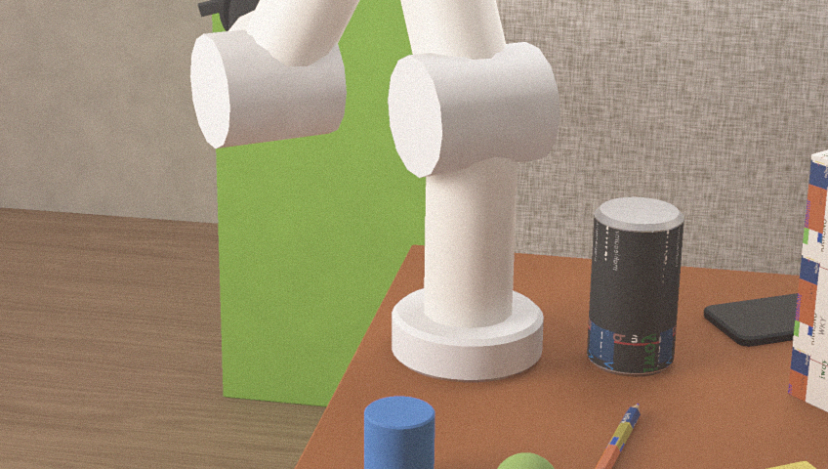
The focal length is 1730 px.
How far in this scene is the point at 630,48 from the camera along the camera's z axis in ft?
5.20

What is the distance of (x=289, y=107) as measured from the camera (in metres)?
1.31

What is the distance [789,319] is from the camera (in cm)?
137.3

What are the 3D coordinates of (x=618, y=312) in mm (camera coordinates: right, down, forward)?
(151, 57, 1271)

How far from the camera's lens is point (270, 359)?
289.8 centimetres

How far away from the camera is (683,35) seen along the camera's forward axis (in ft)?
5.15

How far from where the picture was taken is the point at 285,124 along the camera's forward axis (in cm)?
132.1

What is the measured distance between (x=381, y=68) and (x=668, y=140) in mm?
1127

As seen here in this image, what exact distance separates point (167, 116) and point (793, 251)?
2.24 m

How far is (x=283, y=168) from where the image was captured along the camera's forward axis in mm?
2773

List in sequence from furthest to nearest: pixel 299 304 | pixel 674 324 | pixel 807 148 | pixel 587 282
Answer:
pixel 299 304 → pixel 807 148 → pixel 587 282 → pixel 674 324

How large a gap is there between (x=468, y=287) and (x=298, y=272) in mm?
1576

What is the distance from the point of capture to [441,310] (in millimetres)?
1288

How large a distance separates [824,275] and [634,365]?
0.520 feet

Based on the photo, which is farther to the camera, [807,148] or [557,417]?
[807,148]

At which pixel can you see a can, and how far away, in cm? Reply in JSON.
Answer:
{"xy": [635, 285], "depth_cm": 126.0}

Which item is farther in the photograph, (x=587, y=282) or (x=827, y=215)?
(x=587, y=282)

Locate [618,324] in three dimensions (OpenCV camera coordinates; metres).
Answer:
(0.151, 0.067, 1.275)
